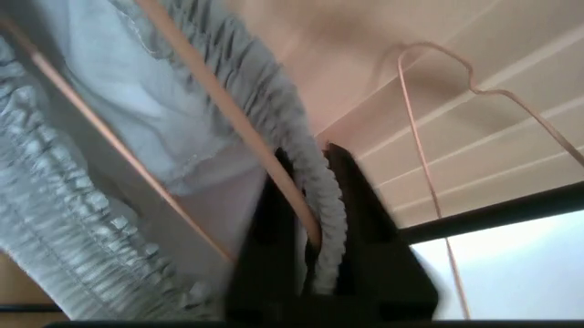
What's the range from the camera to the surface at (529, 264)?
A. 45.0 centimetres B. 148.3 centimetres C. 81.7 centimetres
C. 81.7 centimetres
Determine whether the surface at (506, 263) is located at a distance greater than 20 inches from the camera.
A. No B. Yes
B. Yes
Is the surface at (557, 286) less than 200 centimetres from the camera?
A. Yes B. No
A. Yes
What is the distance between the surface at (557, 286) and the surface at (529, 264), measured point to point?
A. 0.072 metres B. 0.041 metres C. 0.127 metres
A. 0.072 metres
